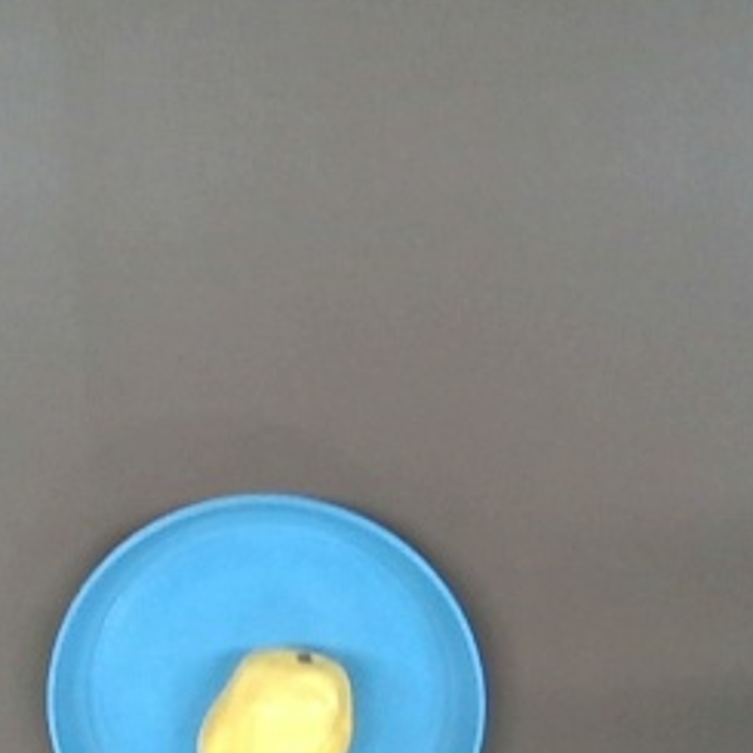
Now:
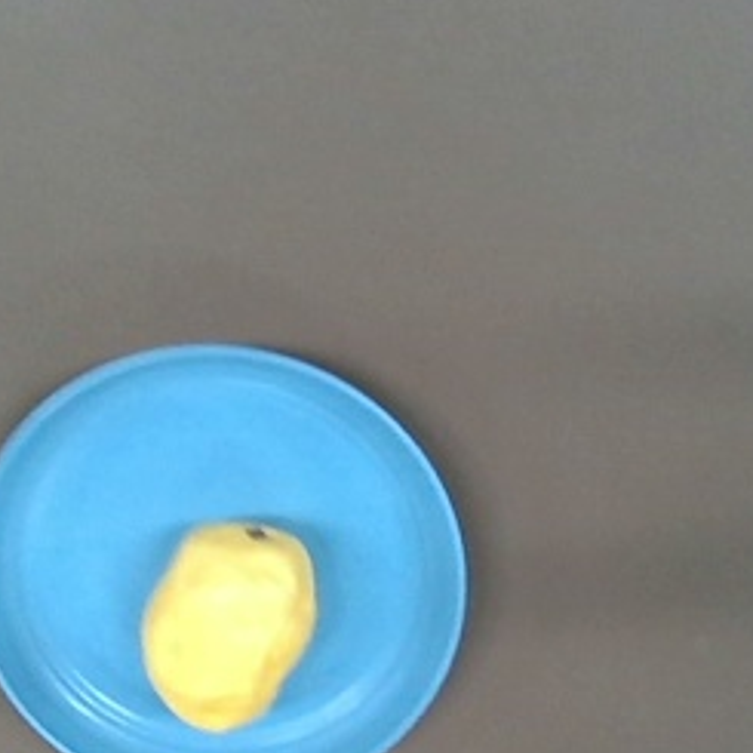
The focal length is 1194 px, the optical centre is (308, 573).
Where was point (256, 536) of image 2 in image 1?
[305, 660]
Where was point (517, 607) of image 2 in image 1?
[529, 738]
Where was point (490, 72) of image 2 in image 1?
[518, 285]
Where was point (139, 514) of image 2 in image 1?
[202, 640]
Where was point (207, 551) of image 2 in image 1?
[261, 672]
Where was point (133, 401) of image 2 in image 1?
[205, 540]
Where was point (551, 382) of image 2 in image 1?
[563, 542]
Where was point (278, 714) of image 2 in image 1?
out of view
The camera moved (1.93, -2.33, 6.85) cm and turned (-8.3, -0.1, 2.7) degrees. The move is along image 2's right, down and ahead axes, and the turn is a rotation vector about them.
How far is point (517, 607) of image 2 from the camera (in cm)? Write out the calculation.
Same point in image 1: (529, 738)
Lens distortion: small
With the camera's turn undone = (529, 738) rotated by (8.3, 0.1, -2.7) degrees = (533, 554)
Disparity in y = 554 - 607 = -53 px
Pixels from centre = 554 - 573 = -19 px
Depth = (focal length * move down - pixels from centre * move ahead) / disparity = (1194 * (-2.33) - (-19) * 6.85) / (-53) = (-2782.02 - (-130.15)) / (-53) = -2651.87 / (-53) = 50.0 cm
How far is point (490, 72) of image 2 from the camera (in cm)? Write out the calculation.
Same point in image 1: (518, 285)
Lens distortion: small
With the camera's turn undone = (518, 285) rotated by (8.3, 0.1, -2.7) degrees = (512, 84)
Disparity in x = 512 - 490 = 22 px
Pixels from centre = 512 - 308 = 204 px
Depth = (focal length * move right - pixels from centre * move ahead) / disparity = (1194 * 1.93 - 204 * 6.85) / 22 = (2304.42 - 1397.4) / 22 = 907.02 / 22 = 41.2 cm
